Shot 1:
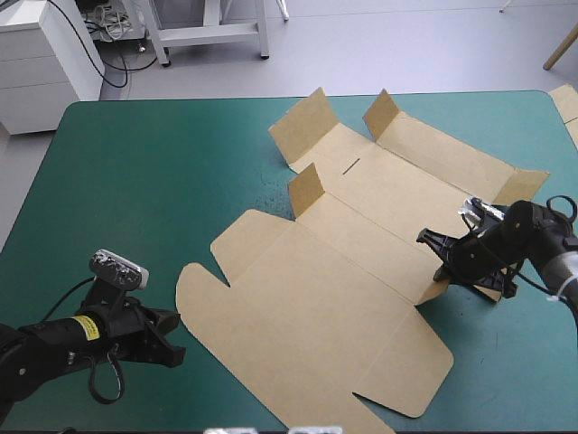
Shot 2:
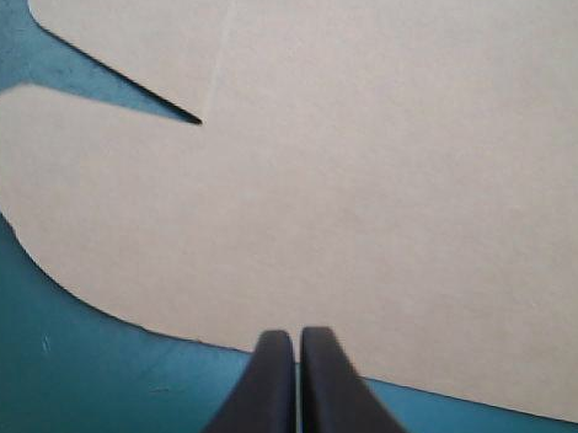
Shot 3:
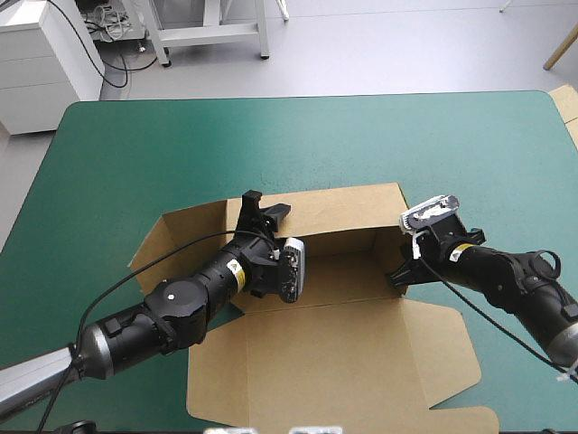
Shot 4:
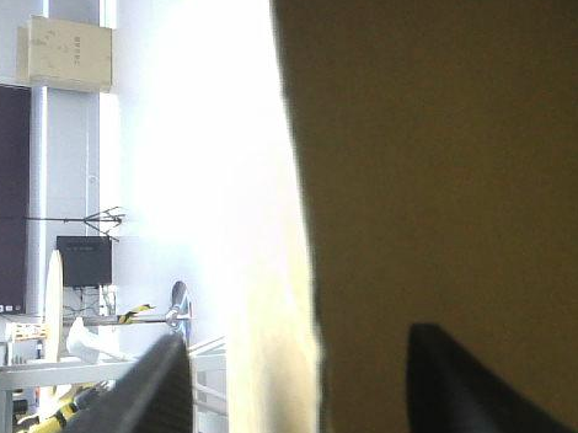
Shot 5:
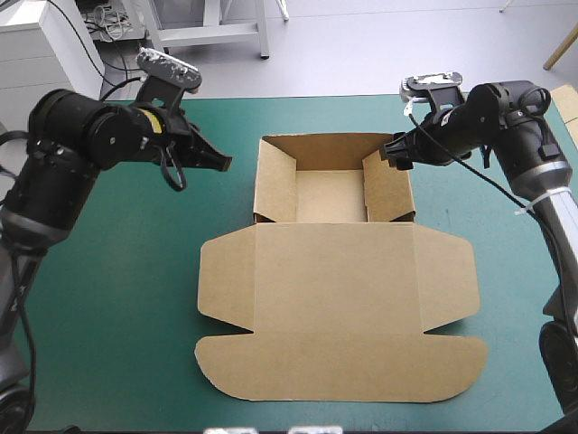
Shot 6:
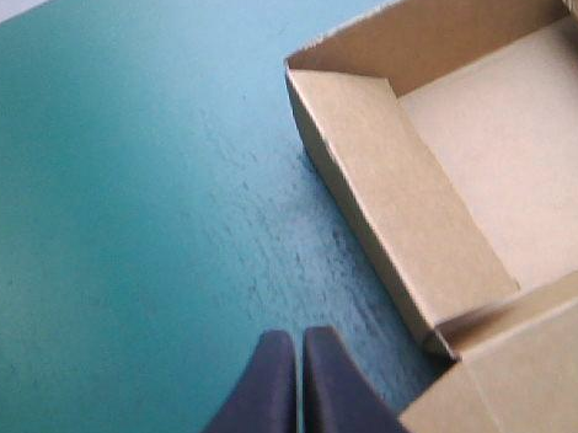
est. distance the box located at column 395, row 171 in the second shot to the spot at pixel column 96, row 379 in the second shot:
17.2 centimeters.
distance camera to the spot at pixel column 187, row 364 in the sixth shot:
42.3 centimeters.
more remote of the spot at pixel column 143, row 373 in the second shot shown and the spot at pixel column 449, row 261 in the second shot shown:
The spot at pixel column 449, row 261 in the second shot shown.
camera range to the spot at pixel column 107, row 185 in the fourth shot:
371.8 centimeters.
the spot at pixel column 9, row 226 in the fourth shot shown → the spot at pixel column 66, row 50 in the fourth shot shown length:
116.9 centimeters.
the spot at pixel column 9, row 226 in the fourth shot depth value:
337.3 centimeters.
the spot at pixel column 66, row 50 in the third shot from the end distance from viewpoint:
378.6 centimeters.
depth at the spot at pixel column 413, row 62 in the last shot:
41.9 centimeters.
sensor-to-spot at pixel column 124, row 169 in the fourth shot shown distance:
364.5 centimeters.
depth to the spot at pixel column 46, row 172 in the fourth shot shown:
355.9 centimeters.
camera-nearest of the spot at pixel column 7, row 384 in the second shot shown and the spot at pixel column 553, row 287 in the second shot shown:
The spot at pixel column 7, row 384 in the second shot shown.
